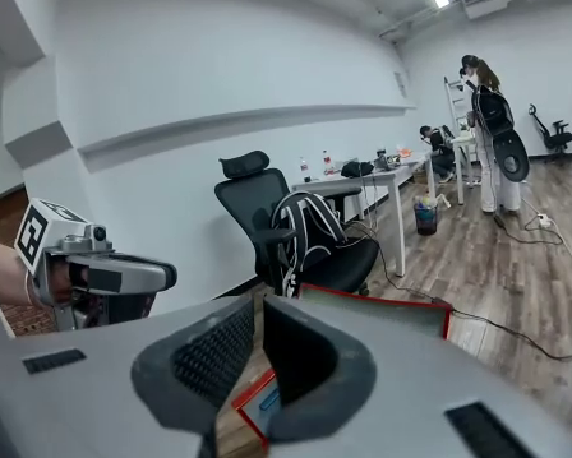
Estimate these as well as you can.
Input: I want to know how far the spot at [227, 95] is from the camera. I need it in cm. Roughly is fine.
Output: approx. 126 cm
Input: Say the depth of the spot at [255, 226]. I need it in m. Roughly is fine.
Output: approx. 1.08 m
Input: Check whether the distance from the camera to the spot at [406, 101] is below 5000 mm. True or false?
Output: true
